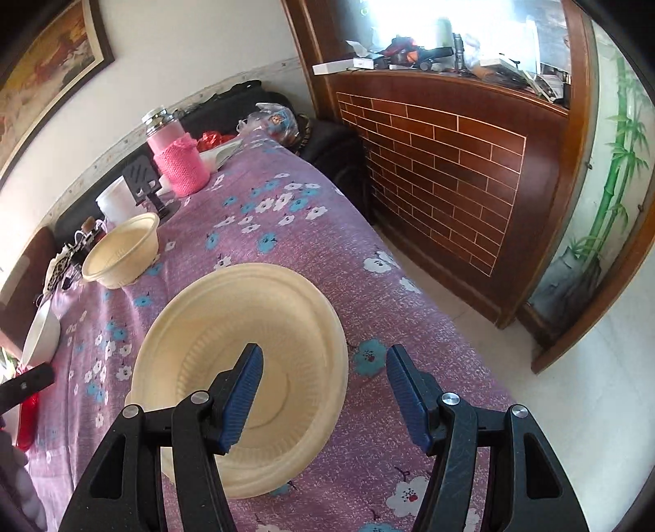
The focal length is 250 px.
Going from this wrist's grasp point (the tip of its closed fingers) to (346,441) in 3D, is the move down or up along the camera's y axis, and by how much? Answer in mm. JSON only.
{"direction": "down", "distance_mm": 53}

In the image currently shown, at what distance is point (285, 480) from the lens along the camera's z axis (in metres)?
0.083

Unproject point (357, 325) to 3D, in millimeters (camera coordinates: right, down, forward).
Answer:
(22, 28, 160)

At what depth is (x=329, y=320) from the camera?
0.127 meters

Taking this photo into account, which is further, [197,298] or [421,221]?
[421,221]

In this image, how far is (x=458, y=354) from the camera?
0.425 ft

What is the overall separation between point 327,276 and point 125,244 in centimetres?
35.6

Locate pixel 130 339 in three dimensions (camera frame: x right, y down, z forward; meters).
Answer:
(-0.214, 0.064, 0.213)

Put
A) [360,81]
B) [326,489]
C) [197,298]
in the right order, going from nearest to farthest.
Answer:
[326,489]
[197,298]
[360,81]

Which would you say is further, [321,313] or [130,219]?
[130,219]

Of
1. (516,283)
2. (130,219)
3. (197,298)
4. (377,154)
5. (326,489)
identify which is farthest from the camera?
(377,154)

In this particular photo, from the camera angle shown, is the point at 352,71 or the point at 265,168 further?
the point at 352,71

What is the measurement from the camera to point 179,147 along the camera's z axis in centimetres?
33.1

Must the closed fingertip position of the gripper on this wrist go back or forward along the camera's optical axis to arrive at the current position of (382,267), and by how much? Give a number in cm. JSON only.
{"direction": "forward", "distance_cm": 5.2}

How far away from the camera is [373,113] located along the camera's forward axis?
2.640 feet

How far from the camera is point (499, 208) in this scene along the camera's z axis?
1.886 ft

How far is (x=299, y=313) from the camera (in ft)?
0.492

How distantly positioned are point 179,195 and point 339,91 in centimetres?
99.3

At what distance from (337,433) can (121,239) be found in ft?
1.362

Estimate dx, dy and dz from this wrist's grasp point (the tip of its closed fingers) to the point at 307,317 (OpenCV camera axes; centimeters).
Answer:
(-1.0, -1.6, 1.3)

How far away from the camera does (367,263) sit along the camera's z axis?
0.609 ft

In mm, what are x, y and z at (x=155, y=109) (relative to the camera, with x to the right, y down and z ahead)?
(-284, -293, 275)

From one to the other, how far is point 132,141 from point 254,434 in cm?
185.9

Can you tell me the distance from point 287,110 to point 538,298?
1.367 meters

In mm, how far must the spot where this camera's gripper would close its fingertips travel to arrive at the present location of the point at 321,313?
20

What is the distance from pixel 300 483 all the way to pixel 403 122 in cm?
92.5

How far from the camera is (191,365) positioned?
0.162 m
